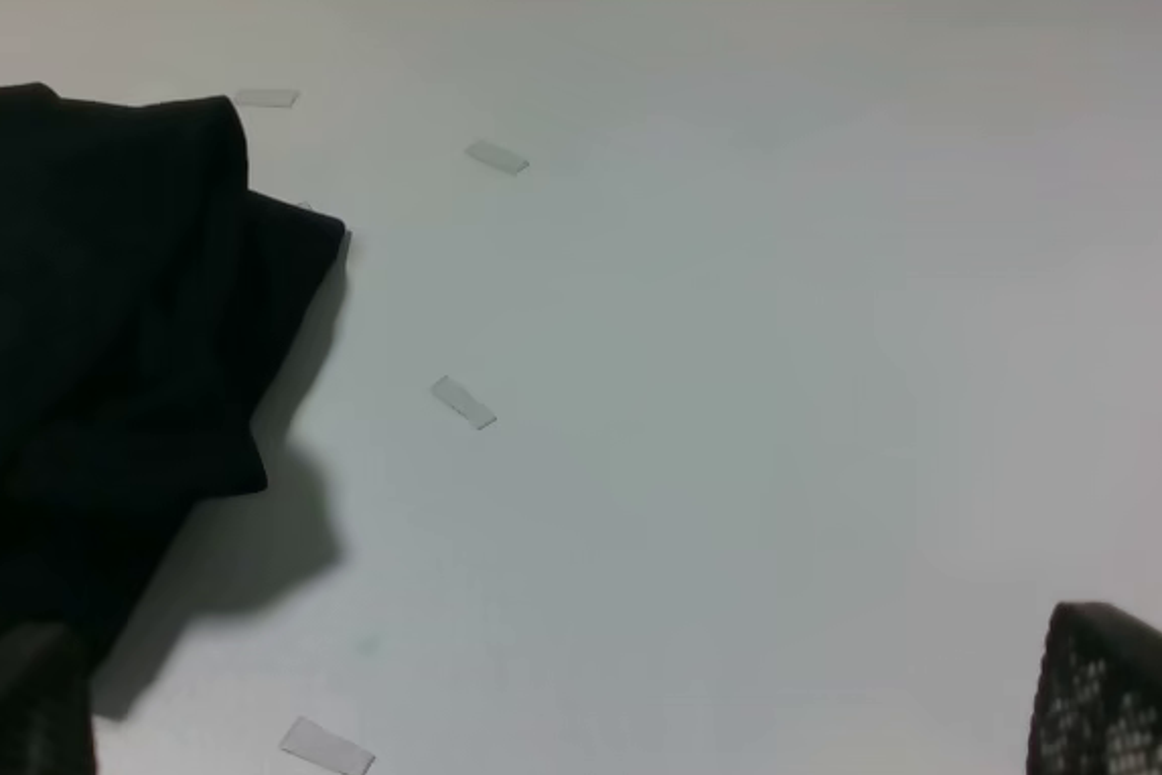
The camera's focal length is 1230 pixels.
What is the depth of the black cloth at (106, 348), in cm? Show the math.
Real size ≈ 20.2 cm
Endpoints: (106, 106), (106, 650)
Size in pixels = 650 - 106 = 544 px
Distance from the camera = focal length × real size / size in pixels = 1230 × 20.2 / 544 = 45.7 cm
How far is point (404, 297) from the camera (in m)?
0.526
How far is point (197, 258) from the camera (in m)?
0.483
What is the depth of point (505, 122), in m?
0.596
